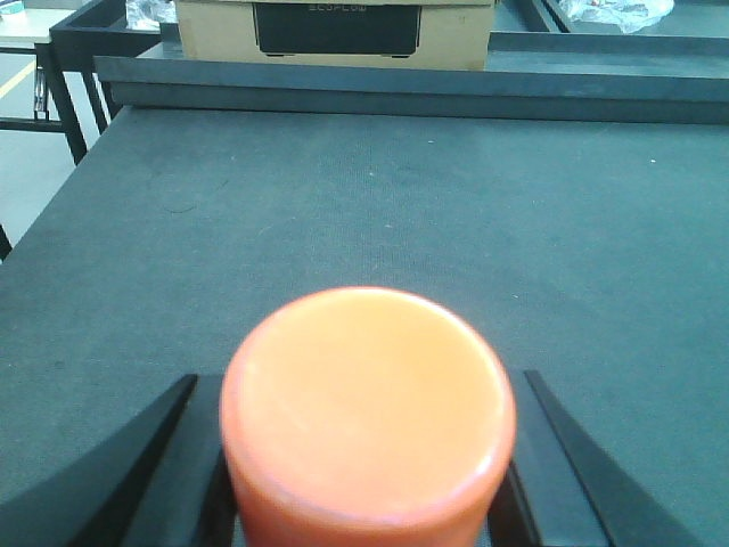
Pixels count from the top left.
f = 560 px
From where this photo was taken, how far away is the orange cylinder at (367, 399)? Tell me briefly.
Depth: 8.4 cm.

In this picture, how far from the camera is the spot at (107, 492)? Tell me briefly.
It's 8.0 cm away.

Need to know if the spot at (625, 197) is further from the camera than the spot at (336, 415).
Yes

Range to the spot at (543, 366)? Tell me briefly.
I'd estimate 52.1 cm.

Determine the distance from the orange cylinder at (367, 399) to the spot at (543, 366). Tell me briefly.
approx 47.8 cm

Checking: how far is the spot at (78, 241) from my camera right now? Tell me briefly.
About 66.3 cm from the camera.

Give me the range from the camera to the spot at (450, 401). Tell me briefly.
It's about 8.4 cm away.

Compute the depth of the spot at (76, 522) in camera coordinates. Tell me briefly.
Roughly 7.3 cm.

